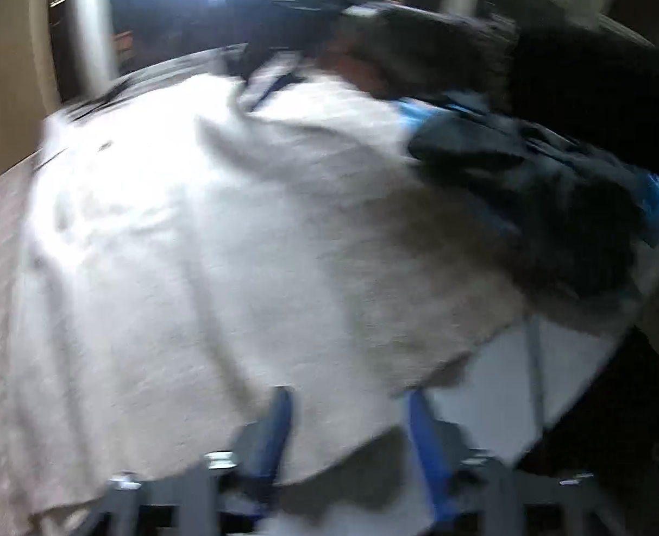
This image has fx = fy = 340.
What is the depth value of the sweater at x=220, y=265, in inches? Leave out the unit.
8.9
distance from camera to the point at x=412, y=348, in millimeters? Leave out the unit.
192
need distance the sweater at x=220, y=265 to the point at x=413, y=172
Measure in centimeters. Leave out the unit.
19.8
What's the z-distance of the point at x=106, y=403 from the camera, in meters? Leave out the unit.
0.158
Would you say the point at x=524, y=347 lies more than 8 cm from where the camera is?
yes
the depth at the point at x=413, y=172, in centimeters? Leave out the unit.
30.8
